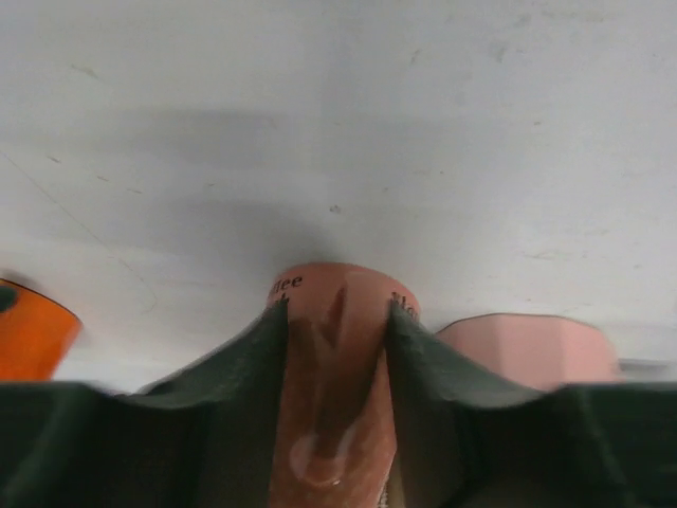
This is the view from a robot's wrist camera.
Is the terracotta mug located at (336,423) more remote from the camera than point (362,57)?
yes
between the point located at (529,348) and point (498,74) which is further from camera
the point located at (529,348)
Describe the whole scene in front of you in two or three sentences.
A reddish-brown mug with dark lettering near its rim is between my two dark gripper fingers, with its handle facing the camera. A smooth pink object is to its right, and part of an orange object is at the left edge. Behind them is a pale surface with scratches and small marks.
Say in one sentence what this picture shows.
It shows my gripper fingers on either side of a reddish-brown mug's handle, with a pink object and an orange object nearby against a scuffed pale surface.
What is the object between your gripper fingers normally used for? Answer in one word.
Drinking
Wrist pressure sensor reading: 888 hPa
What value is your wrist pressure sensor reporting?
888 hPa
